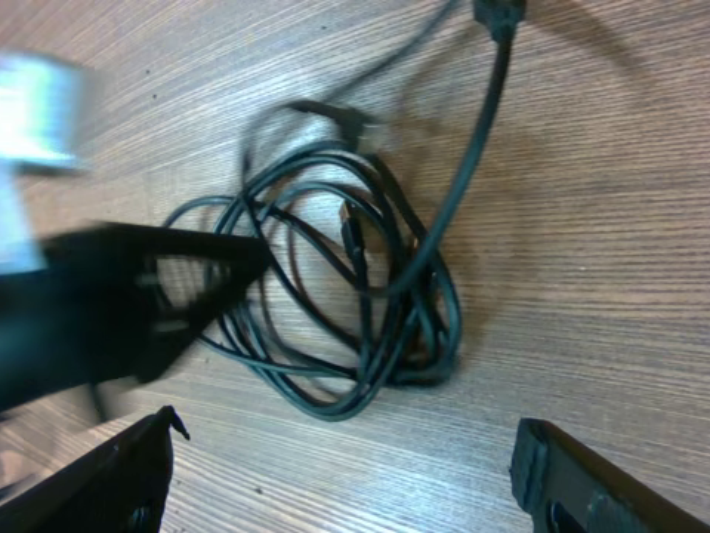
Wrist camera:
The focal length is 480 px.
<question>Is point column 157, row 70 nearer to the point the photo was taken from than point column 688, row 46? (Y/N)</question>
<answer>N</answer>
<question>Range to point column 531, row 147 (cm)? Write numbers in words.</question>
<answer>twenty-one centimetres</answer>
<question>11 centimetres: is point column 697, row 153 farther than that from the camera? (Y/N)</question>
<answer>Y</answer>
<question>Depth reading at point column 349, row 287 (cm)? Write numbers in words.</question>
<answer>twenty-eight centimetres</answer>
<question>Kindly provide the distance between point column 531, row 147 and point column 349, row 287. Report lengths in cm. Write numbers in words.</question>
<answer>twelve centimetres</answer>
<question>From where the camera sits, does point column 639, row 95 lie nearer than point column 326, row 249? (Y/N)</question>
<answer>Y</answer>
